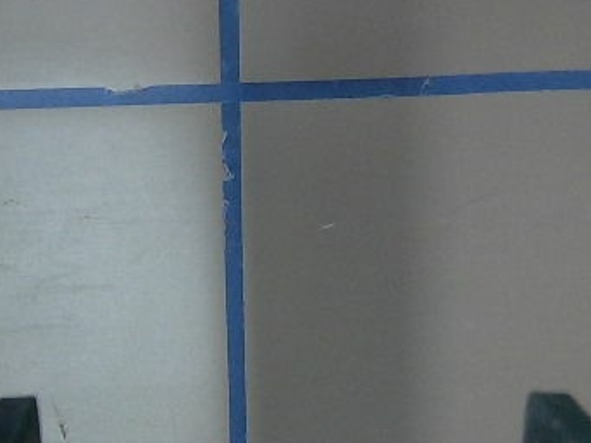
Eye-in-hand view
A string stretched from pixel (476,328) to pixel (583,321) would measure 5.9 cm.
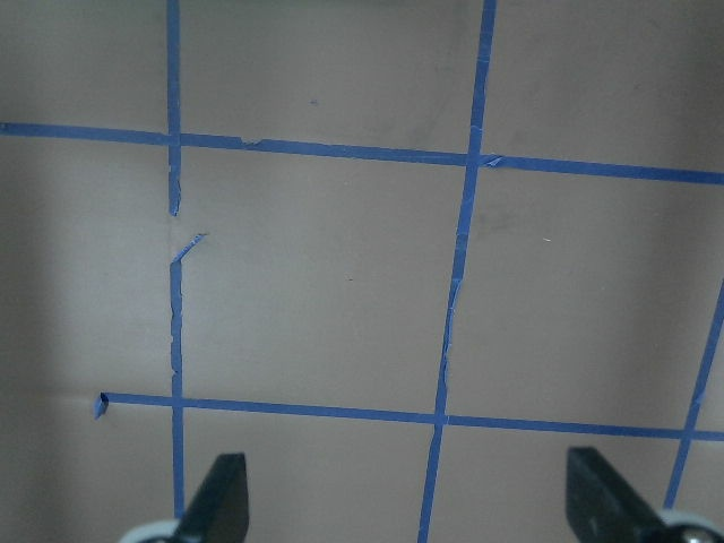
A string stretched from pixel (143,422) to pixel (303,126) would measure 31.0 cm.
